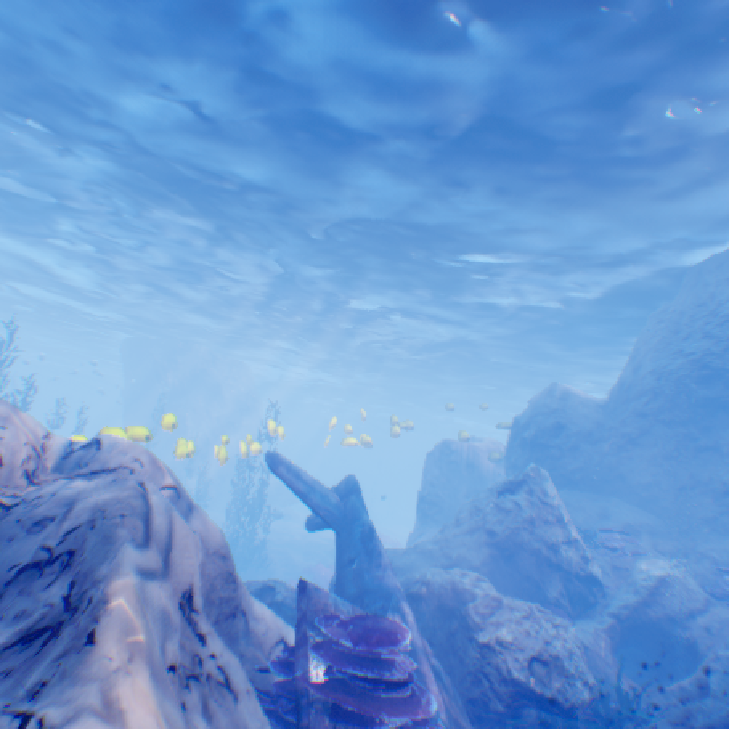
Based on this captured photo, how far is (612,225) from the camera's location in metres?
15.7

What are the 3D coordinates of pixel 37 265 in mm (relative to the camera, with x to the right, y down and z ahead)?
(-18115, -5559, 28020)

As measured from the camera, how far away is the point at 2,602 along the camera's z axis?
4.66 metres

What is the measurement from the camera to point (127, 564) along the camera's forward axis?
4242 millimetres

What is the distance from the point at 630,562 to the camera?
13.0 meters

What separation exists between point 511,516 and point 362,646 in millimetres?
7326

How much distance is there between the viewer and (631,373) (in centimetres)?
1704

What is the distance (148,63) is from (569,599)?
15983 mm

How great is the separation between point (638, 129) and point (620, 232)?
4.96 meters

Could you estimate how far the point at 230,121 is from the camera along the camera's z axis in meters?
13.3

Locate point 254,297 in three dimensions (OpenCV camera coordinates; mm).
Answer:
(-6059, -3758, 28012)

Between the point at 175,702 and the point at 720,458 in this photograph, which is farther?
the point at 720,458

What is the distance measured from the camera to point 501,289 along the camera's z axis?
22.0 metres

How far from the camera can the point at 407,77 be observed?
11.0m

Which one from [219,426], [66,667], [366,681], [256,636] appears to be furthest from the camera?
[219,426]

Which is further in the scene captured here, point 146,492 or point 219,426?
point 219,426

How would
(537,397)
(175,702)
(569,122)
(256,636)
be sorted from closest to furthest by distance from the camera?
(175,702), (256,636), (569,122), (537,397)

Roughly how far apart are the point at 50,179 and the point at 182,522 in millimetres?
17654

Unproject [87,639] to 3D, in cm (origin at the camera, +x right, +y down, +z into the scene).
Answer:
(-192, 189, 369)

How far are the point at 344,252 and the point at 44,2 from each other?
12.3 metres

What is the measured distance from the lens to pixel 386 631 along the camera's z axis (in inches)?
262

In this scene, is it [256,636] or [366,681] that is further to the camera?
[256,636]

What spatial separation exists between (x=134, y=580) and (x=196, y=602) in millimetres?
1545
